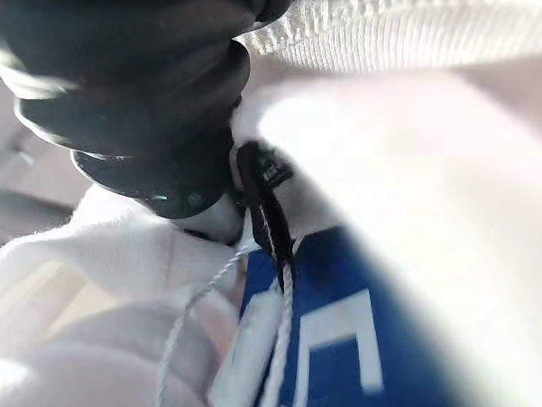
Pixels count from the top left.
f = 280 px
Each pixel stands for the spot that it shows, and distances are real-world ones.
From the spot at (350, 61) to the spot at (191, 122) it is 1.8 inches.
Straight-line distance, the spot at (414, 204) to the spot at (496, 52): 1.5 inches.
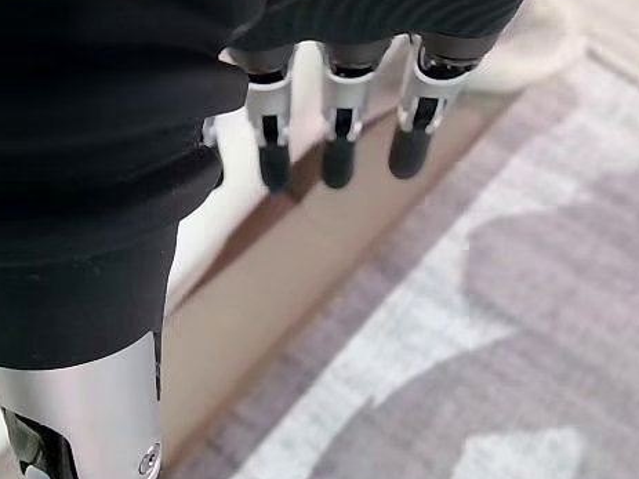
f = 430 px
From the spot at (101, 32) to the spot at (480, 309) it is 26.6 inches.
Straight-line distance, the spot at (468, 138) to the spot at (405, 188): 4.5 inches.
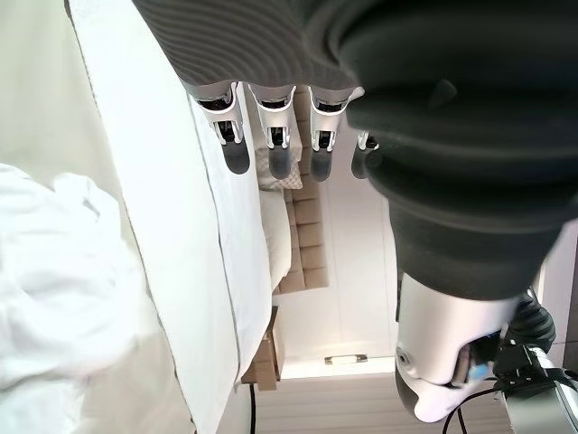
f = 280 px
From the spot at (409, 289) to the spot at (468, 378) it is 1.2 inches.
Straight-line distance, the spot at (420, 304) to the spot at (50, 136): 20.6 inches.
